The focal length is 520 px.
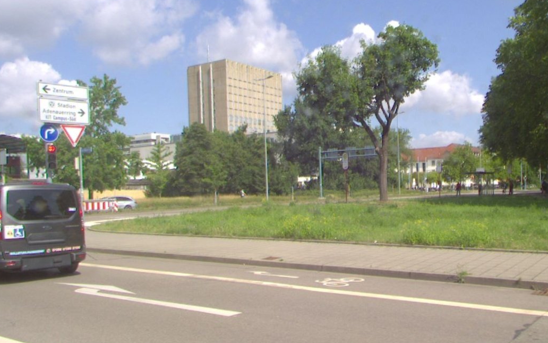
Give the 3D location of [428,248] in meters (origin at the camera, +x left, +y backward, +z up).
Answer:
(-3.69, -12.03, -1.77)

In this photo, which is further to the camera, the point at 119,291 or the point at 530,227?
the point at 530,227

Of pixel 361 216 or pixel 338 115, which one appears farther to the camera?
pixel 338 115

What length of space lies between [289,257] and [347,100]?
1994 cm

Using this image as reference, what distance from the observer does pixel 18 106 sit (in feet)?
62.3

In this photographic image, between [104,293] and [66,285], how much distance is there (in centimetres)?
126

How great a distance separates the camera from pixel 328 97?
105ft

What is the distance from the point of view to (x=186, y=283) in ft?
31.4

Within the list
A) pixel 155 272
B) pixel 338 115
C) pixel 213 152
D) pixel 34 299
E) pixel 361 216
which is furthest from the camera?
pixel 213 152

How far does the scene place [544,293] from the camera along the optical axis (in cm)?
754

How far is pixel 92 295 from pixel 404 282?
507cm

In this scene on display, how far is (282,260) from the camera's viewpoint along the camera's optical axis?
11.5 metres

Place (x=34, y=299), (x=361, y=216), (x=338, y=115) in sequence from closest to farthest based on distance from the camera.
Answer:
(x=34, y=299) < (x=361, y=216) < (x=338, y=115)

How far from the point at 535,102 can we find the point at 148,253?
34.0 metres

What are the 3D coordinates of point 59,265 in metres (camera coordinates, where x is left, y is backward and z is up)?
(4.05, -10.69, -1.75)

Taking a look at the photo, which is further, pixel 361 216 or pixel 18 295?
pixel 361 216

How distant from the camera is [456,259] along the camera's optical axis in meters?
10.3

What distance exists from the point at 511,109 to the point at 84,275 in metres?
40.1

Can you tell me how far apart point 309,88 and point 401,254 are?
2157 centimetres

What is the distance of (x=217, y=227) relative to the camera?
18571 mm

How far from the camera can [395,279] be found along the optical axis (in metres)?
9.19

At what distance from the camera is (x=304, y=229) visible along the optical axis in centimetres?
1480

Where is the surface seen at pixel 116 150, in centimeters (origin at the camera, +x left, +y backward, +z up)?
(1737, -6200, 222)
